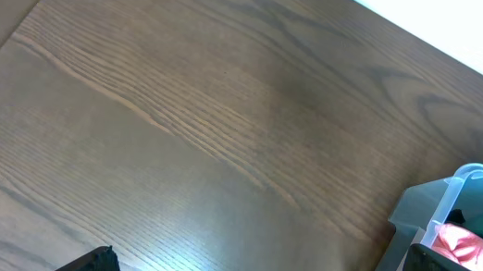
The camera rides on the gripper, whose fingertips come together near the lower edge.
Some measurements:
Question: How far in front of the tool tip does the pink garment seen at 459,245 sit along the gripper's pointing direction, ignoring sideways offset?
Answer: The approach-axis offset between the TCP and the pink garment seen at 459,245 is 18.7 centimeters.

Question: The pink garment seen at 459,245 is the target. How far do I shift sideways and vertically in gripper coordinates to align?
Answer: The in-plane displacement from the gripper axis to the pink garment seen at 459,245 amounts to 23.4 centimeters to the right and 16.8 centimeters down.

